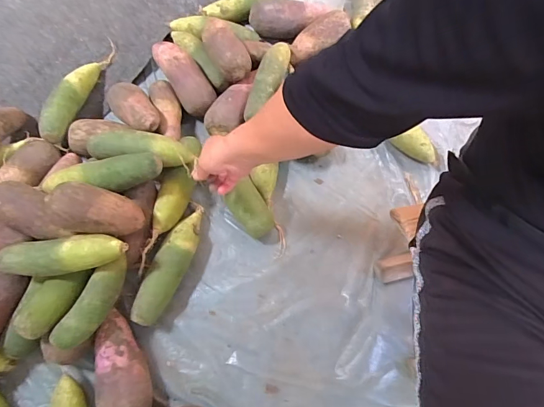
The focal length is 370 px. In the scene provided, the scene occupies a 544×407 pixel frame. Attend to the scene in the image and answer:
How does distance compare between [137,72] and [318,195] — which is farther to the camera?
[137,72]

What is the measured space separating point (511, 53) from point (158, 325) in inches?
24.25

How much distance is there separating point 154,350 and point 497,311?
0.512 m

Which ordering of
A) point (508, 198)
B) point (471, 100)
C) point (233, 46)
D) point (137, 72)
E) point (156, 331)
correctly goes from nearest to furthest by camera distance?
point (471, 100)
point (508, 198)
point (156, 331)
point (233, 46)
point (137, 72)

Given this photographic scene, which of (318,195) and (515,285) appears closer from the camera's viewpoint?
(515,285)

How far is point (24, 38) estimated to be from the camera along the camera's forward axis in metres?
0.859

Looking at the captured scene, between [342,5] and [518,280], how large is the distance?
2.563ft

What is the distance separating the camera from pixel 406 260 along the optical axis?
63.0 cm

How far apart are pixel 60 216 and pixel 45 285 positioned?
0.391ft

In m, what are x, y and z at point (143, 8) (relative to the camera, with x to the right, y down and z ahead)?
(-0.301, -0.458, 0.876)

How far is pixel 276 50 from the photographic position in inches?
28.41

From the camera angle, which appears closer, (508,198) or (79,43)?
(508,198)

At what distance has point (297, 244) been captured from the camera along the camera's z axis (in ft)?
2.190

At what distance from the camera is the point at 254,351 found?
0.613 meters

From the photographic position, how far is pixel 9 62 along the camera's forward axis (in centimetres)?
83.5

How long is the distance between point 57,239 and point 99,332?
15.6 cm

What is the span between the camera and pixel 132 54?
32.46 inches

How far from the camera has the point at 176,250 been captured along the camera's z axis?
623 mm

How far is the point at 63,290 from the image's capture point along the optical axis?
56.5cm

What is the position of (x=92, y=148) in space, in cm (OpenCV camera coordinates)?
(-30.8, -9.5, 64.3)

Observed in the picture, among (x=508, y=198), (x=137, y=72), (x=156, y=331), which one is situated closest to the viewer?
(x=508, y=198)

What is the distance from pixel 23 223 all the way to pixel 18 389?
0.272 meters

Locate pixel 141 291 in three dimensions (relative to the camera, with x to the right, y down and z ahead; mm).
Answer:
(-208, 140, 596)
